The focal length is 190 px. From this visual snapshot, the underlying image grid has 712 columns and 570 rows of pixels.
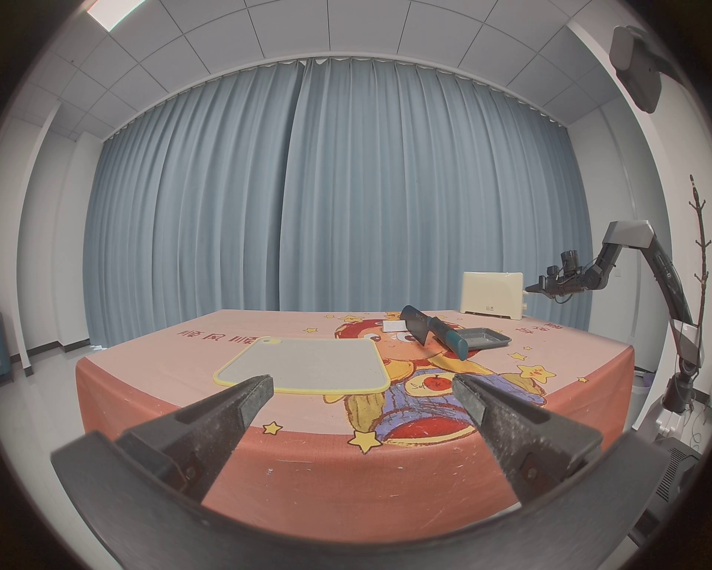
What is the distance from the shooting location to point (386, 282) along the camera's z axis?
1.20m

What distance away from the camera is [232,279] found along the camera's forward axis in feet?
3.80

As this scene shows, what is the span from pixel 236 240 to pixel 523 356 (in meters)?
1.48

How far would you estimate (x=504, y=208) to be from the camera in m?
1.19

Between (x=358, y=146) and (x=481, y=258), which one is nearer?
(x=358, y=146)

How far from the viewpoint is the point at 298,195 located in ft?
3.73

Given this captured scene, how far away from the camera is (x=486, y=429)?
61mm

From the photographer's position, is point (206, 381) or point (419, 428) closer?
point (419, 428)

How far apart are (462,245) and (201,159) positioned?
2.09m

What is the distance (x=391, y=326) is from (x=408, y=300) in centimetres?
77.8

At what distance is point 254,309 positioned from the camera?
1.17 meters

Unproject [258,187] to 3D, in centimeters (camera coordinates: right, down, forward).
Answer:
(-65.8, -66.3, 110.4)

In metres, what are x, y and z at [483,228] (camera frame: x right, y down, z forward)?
(0.927, -0.432, 1.221)

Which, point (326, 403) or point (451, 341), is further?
point (451, 341)

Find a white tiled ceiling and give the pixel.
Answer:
(333, 29)

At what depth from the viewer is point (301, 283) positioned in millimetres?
1188

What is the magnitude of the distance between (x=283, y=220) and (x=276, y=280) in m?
0.38

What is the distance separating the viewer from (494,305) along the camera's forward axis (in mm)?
583
